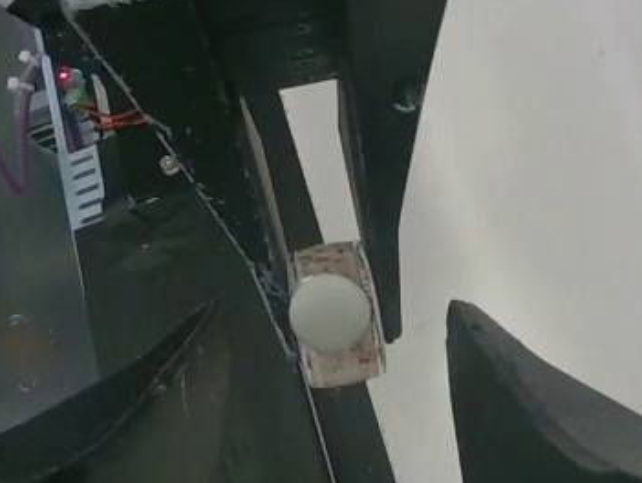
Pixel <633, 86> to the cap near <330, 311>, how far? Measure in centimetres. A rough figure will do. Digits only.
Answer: 36
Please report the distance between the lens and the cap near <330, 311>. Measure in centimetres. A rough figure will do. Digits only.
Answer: 17
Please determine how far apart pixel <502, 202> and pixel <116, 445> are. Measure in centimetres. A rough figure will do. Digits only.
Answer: 39
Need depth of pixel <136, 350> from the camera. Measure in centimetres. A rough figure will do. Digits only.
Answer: 47
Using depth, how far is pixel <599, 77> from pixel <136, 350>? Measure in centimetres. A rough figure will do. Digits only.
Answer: 35
